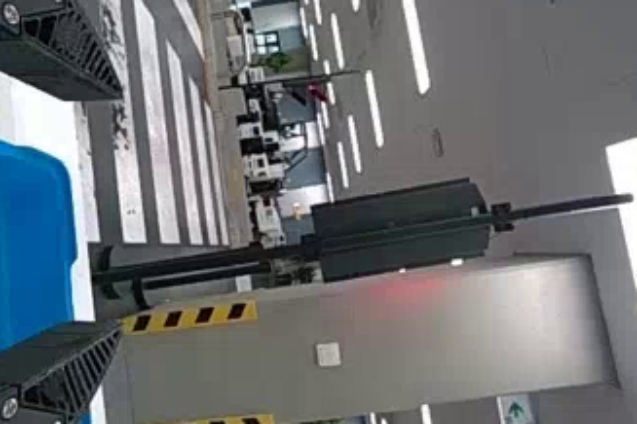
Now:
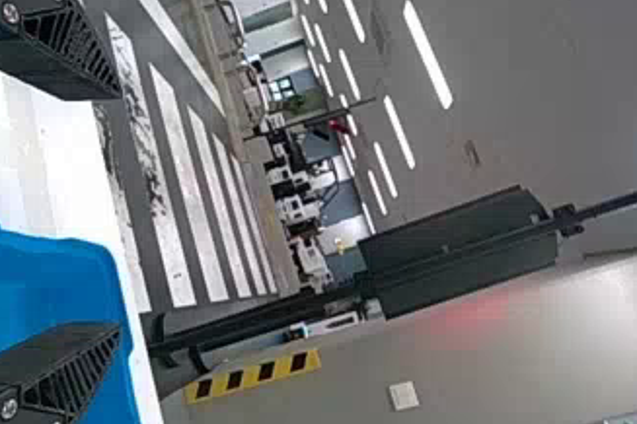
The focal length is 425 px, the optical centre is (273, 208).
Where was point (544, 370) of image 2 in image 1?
[456, 348]
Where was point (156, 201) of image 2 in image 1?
[120, 134]
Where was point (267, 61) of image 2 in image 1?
[257, 11]
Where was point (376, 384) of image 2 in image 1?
[305, 341]
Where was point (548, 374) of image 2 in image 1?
[458, 352]
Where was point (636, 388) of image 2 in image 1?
[527, 372]
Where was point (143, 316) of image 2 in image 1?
[91, 245]
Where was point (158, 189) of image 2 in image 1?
[124, 122]
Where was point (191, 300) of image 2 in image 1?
[142, 238]
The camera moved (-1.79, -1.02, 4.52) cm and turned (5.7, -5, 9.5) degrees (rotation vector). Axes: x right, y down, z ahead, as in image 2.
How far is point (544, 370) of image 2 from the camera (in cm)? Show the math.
Same point in image 1: (456, 348)
Lens distortion: small
Without the rotation = (456, 348) rotated by (-5.7, 5, -9.5) degrees = (536, 366)
Shift in x = 536 - 544 = -8 px, too small to triangulate
Depth by eye ≈ 212.7 cm
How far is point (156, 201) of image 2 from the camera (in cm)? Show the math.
Same point in image 1: (120, 134)
Lens distortion: small
Without the rotation = (120, 134) rotated by (-5.7, 5, -9.5) degrees = (156, 200)
Shift in y = 200 - 201 = -1 px, too small to triangulate
Depth by eye ≈ 296.8 cm
